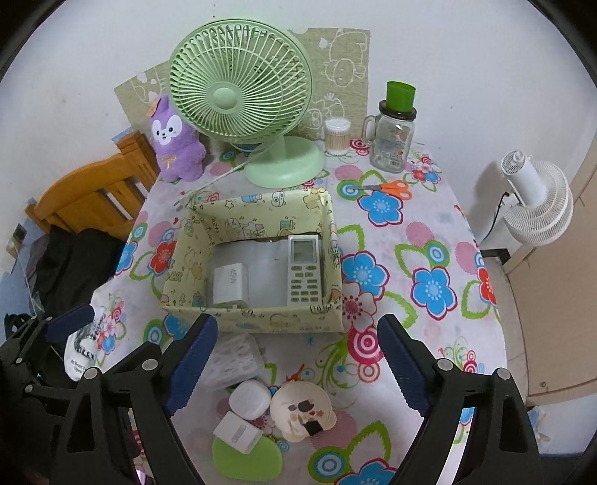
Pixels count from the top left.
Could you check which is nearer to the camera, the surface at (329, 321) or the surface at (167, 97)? The surface at (329, 321)
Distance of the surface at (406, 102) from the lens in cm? 29.6 cm
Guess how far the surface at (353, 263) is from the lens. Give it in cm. 33.4 cm
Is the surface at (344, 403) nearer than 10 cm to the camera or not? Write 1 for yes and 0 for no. 0
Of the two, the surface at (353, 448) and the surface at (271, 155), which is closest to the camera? The surface at (353, 448)
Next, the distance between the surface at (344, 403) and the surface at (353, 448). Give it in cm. 6.7 cm
